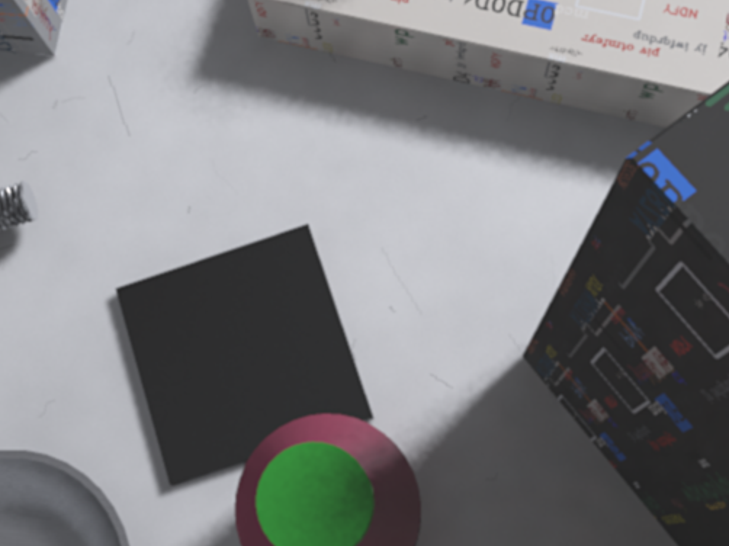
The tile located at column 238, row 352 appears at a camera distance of 413mm.
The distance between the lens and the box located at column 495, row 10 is 412mm.
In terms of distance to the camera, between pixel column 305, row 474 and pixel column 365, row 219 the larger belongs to pixel column 365, row 219.
